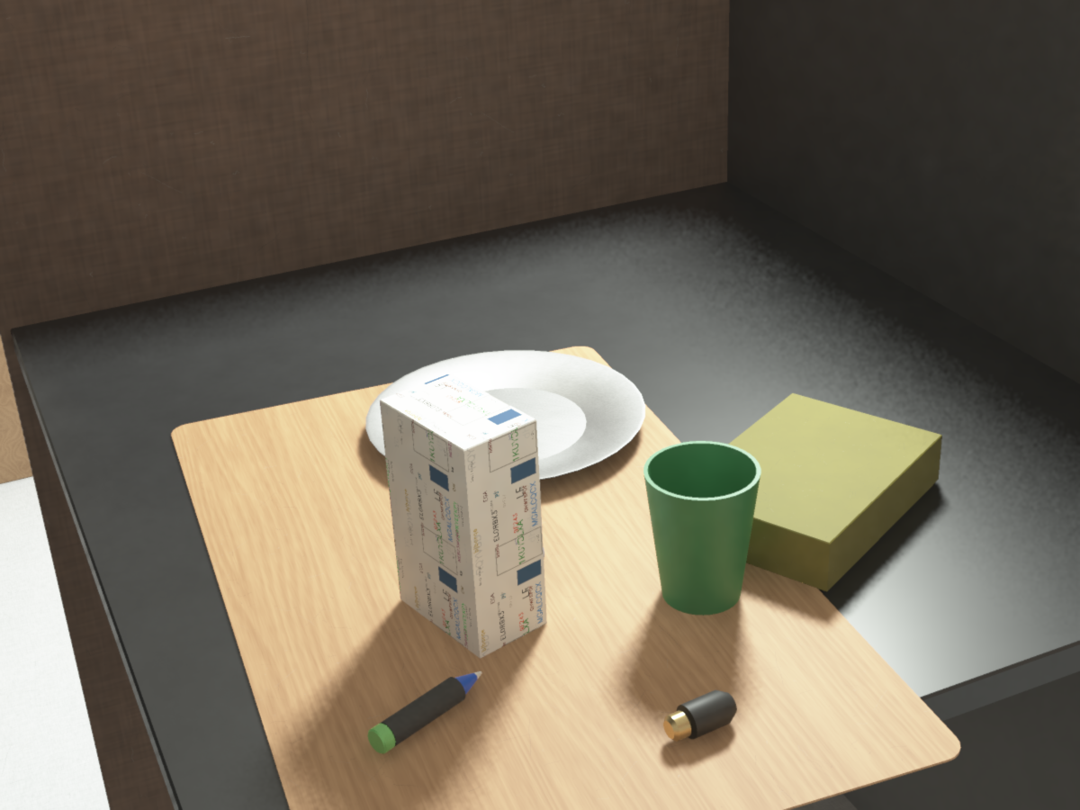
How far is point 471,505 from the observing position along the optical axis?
1024 millimetres

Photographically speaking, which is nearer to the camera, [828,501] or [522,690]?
[522,690]

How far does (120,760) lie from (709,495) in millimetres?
1070

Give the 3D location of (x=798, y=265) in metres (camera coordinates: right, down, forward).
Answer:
(0.282, -0.152, 1.679)

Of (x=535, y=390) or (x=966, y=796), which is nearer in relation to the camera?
(x=535, y=390)

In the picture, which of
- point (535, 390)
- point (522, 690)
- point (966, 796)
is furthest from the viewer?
point (966, 796)

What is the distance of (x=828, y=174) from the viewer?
1710 mm

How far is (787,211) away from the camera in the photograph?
5.931ft

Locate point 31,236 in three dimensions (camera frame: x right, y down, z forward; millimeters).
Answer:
(-527, -175, 1593)

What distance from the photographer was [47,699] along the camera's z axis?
7.435ft

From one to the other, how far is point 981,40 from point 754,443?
0.471m

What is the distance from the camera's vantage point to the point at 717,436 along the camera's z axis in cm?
135.3

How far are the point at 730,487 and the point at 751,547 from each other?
2.41 inches

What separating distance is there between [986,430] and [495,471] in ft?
1.716

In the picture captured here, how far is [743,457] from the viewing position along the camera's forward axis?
1111mm

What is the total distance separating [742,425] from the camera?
1.368 meters

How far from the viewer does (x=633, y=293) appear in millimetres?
1633
